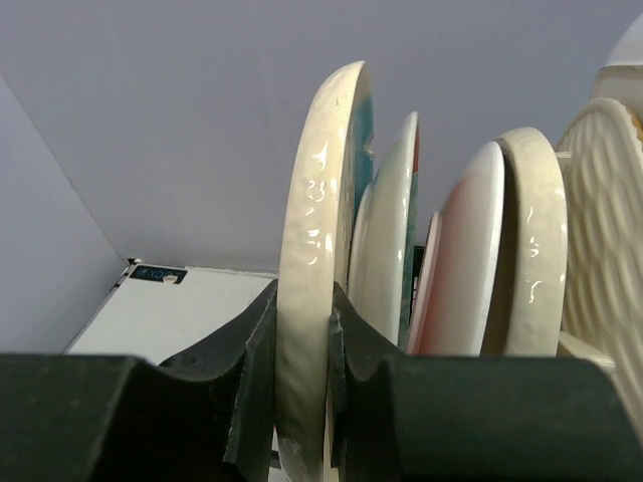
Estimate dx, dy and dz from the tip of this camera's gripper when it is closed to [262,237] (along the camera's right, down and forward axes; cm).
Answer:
(-9.5, -3.3, 52.3)

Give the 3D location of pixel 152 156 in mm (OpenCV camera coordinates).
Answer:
(-259, -139, 598)

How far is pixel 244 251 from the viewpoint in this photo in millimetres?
704

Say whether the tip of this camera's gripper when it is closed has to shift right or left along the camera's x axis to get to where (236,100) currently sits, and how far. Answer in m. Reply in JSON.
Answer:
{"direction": "left", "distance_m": 0.105}

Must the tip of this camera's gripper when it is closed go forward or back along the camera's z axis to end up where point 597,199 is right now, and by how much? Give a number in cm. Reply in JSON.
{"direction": "forward", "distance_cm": 2.7}

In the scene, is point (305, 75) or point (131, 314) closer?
point (305, 75)

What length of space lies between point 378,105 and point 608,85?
294 mm

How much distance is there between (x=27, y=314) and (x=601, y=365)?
73.3 cm

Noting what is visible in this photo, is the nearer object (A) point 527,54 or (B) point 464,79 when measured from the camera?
(A) point 527,54

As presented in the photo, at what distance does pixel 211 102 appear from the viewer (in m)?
0.520

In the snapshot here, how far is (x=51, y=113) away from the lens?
57.7 cm

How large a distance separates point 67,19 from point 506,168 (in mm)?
550

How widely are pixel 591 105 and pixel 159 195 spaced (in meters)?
0.604

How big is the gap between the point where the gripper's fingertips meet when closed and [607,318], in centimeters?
11.9

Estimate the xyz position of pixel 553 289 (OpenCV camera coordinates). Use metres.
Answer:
(0.088, 0.016, 0.148)

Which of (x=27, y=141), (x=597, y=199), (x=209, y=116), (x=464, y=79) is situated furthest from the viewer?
(x=27, y=141)

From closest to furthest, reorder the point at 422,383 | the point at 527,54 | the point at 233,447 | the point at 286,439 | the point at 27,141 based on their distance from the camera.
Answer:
the point at 422,383
the point at 233,447
the point at 286,439
the point at 527,54
the point at 27,141

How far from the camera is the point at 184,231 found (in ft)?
2.292

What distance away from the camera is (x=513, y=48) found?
40.5 centimetres

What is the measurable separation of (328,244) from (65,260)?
71.0 centimetres

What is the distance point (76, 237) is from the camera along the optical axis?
2.240ft

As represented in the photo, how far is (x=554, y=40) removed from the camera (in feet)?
1.285

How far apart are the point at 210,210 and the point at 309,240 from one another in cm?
57.5

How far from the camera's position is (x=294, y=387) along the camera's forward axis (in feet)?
0.368

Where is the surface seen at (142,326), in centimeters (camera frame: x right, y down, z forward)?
(-29.5, 13.1, 64.2)

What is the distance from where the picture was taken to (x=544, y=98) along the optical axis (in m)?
0.431

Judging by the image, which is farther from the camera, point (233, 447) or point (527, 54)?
point (527, 54)
